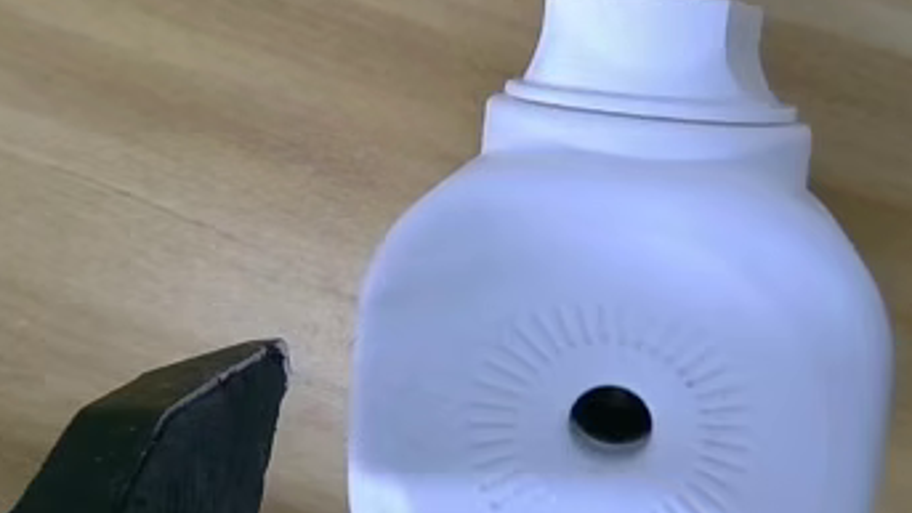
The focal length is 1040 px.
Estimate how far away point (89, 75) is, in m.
0.14
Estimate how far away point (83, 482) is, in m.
0.07
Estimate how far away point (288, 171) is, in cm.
13.9
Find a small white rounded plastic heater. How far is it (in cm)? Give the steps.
Position in the image: (623, 352)
Edges: (361, 297), (889, 363)
Size in the image = √((889 - 361)² + (363 - 297)²) = 532 px
True size ≈ 4.9 cm
Depth = focal length · true size / size in the image = 1040 · 4.9 / 532 = 9.6 cm
